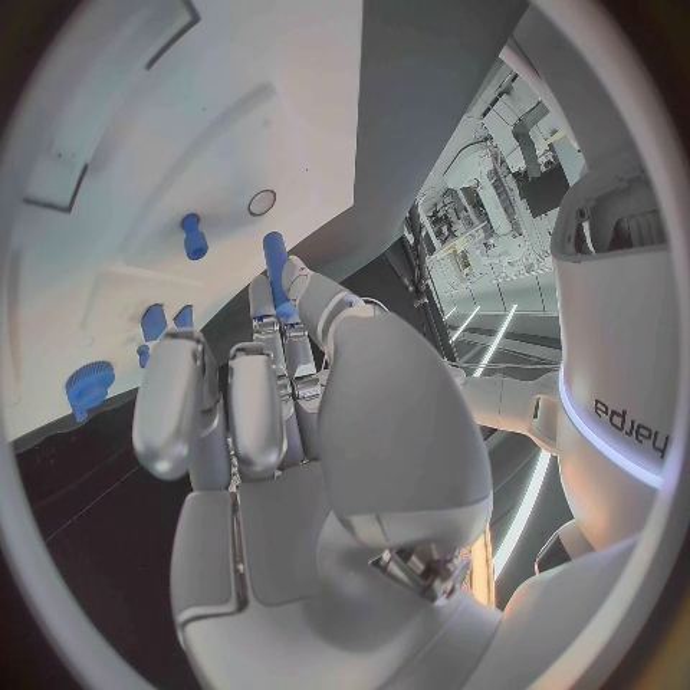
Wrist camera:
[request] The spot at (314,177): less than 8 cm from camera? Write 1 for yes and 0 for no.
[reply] 0
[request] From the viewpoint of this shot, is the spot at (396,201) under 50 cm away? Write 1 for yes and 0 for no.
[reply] 1
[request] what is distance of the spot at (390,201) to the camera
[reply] 27.3 cm.
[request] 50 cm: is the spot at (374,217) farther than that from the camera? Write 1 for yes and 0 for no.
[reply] 0
